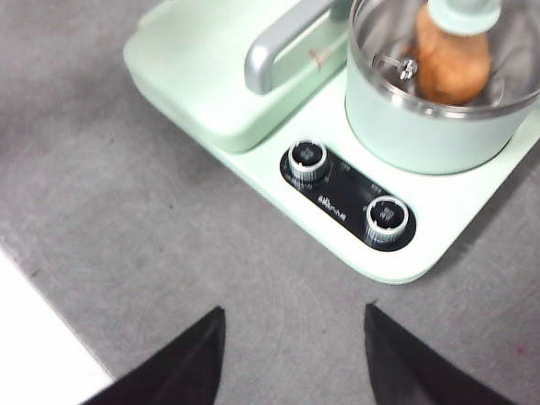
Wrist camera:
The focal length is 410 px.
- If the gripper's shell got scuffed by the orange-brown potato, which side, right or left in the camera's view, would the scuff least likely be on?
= left
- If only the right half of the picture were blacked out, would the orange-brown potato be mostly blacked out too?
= yes
